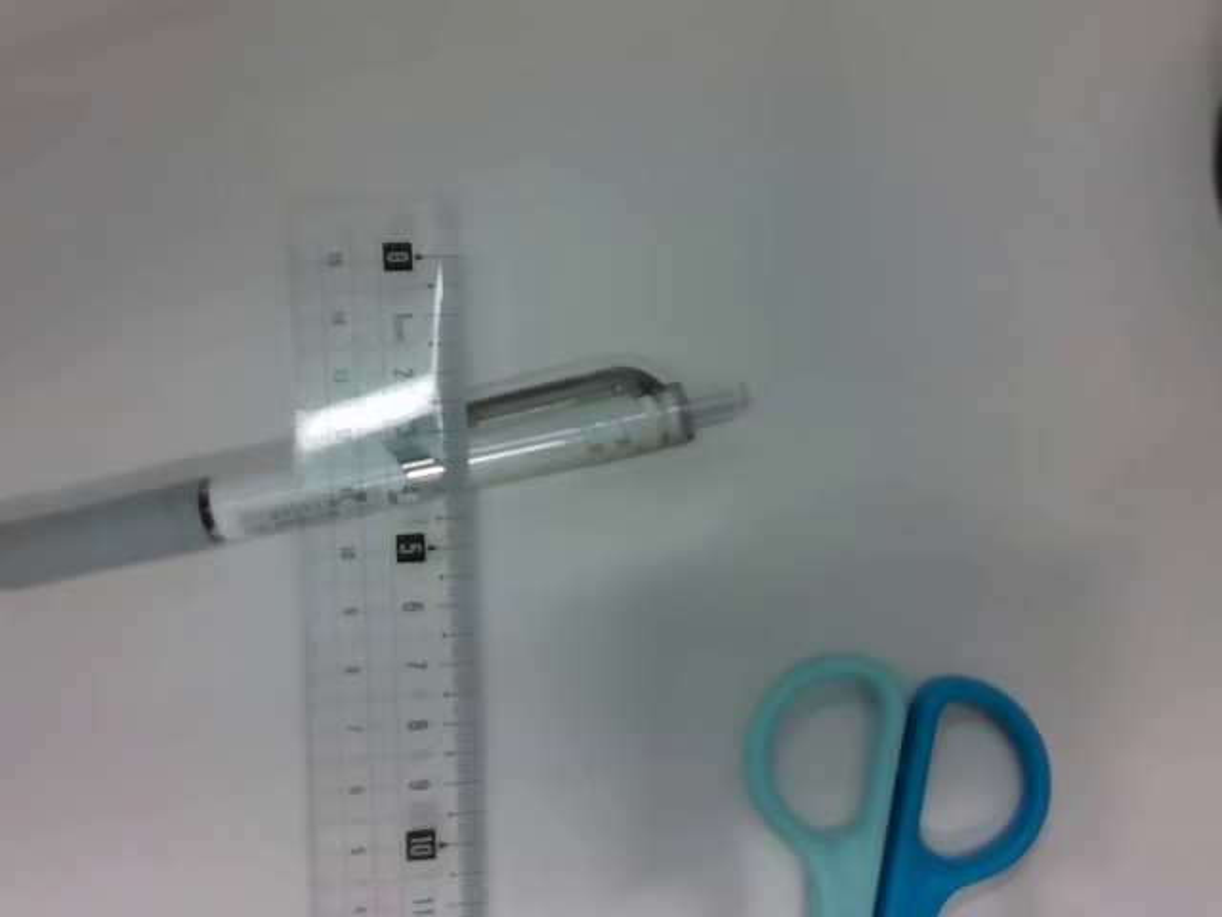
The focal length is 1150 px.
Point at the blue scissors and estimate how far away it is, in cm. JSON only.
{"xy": [900, 767], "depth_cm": 20.2}
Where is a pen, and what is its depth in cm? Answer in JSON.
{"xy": [382, 469], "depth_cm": 20.4}
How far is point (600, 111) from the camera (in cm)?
21.9
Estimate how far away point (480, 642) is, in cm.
20.5
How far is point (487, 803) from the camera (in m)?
0.20
